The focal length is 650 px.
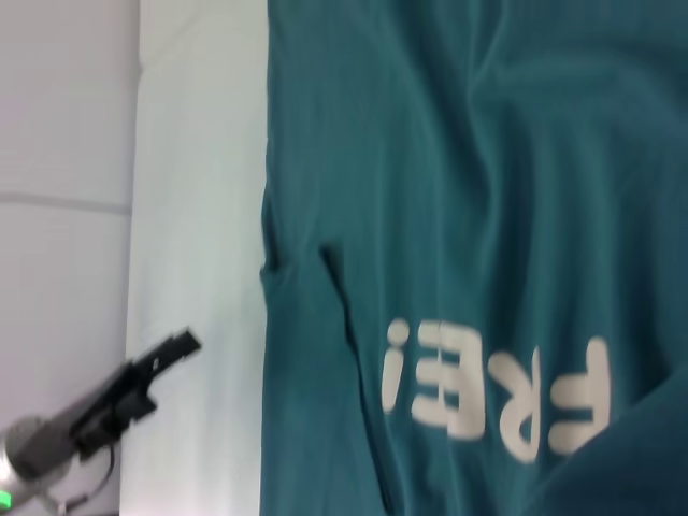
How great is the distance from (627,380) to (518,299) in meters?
0.07

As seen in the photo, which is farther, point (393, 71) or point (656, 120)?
point (393, 71)

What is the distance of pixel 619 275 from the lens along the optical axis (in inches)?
10.78

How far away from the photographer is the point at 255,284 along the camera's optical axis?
1.846 feet

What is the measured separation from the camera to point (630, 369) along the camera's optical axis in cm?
26.6

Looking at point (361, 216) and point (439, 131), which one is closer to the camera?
point (439, 131)

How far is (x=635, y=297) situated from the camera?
0.875ft

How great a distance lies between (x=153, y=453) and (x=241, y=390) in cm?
25.1

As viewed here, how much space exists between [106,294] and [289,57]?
1.619 feet

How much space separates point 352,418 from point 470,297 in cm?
13.6

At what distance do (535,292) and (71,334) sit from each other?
2.318 ft

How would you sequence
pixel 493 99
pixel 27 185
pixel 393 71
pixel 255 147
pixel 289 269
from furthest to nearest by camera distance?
pixel 27 185, pixel 255 147, pixel 289 269, pixel 393 71, pixel 493 99

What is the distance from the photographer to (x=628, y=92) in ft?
0.91

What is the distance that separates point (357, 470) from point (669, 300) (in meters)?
0.23

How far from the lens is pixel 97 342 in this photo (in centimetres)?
86.7

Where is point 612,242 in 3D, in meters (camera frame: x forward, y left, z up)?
(0.278, -0.111, 0.008)

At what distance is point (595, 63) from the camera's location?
28.9 centimetres

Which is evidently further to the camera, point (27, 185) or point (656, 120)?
point (27, 185)

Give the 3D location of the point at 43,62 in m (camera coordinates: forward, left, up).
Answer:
(0.827, 0.386, 0.249)

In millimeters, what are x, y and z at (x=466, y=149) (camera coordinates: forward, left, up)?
(347, -62, 59)

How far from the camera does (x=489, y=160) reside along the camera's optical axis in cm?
33.0

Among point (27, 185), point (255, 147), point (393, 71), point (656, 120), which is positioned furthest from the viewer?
point (27, 185)

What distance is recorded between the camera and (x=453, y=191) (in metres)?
0.34
